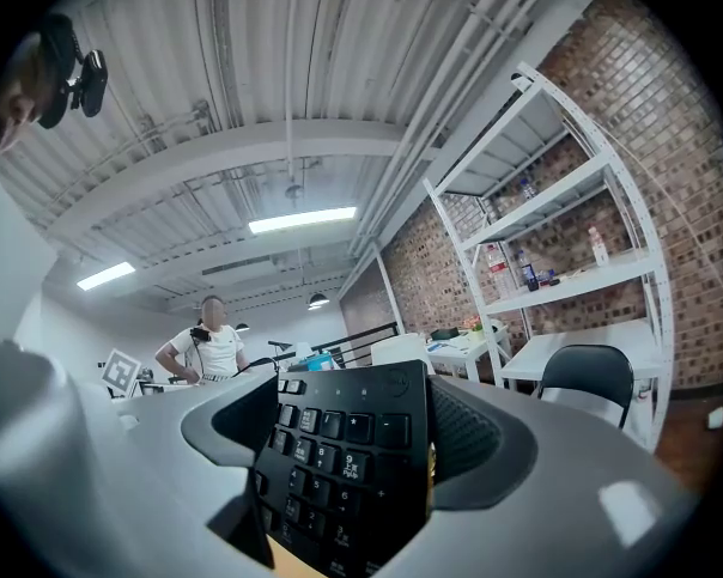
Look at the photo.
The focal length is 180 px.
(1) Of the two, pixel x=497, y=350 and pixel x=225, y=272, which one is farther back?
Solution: pixel x=225, y=272
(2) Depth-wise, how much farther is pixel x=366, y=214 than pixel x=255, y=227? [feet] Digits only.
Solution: 2.8
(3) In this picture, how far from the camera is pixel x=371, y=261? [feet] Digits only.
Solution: 13.1
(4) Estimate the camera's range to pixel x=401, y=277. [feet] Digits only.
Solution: 9.9
